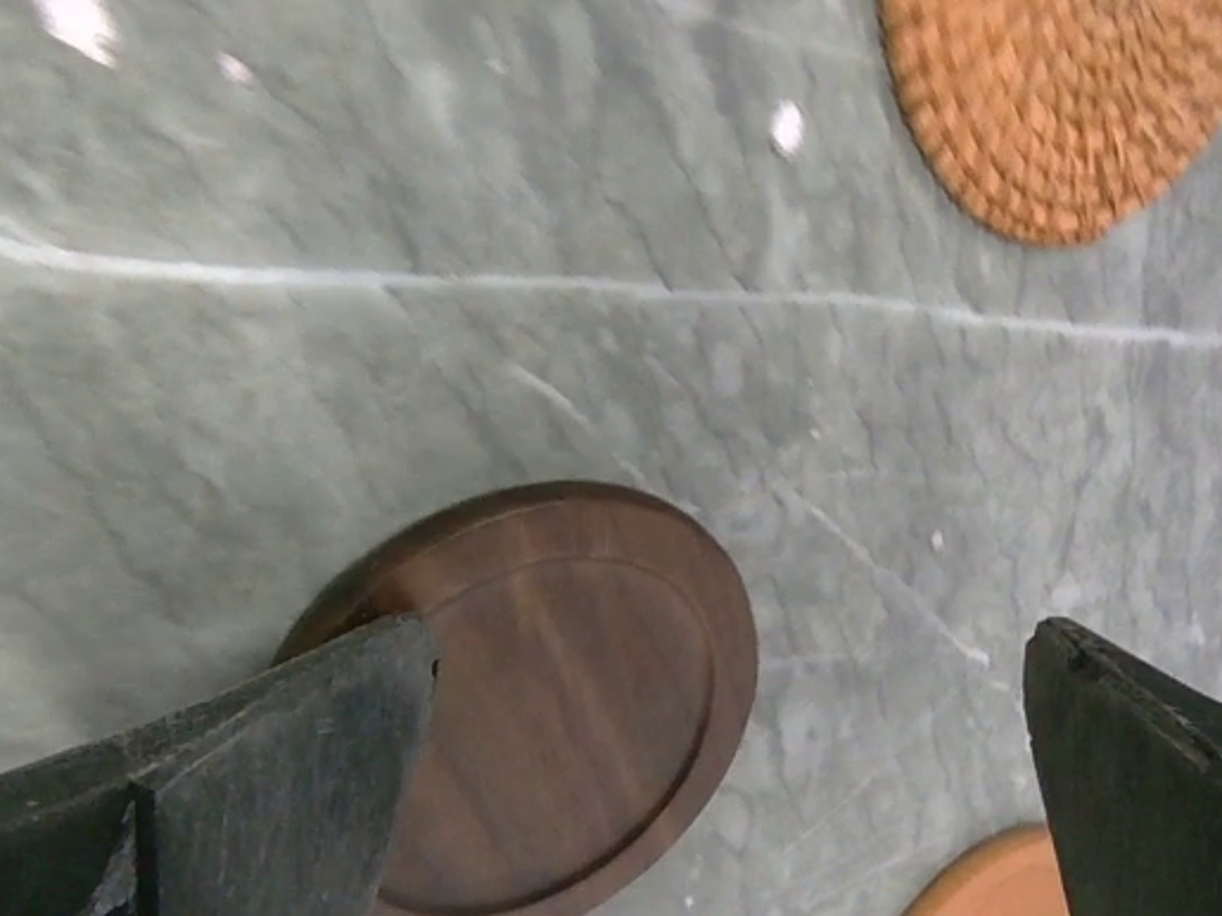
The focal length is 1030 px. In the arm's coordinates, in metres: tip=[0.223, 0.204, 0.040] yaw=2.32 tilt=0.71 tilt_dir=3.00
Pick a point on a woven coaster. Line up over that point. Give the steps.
Woven coaster: at (1068, 48)
Spot straight below the gripper: (633, 559)
Offset right in the picture ≈ 0.092 m
Offset up in the picture ≈ 0.076 m
Picture right, in the arm's axes = (cos(yaw), sin(yaw)) = (cos(2.32), sin(2.32)) = (-0.681, 0.732)
Picture up, in the arm's axes = (-sin(yaw), cos(yaw)) = (-0.732, -0.681)
Move = offset right * picture right + offset up * picture up = 0.092 * (-0.681, 0.732) + 0.076 * (-0.732, -0.681) = (-0.118, 0.016) m
Target = tip + move = (0.223, 0.204) + (-0.118, 0.016) = (0.105, 0.220) m
Distance to move = sqrt((-0.118)^2 + 0.016^2) = 0.119 m
Lined up already (within 0.02 m)? 0.119 >= 0.02, so no
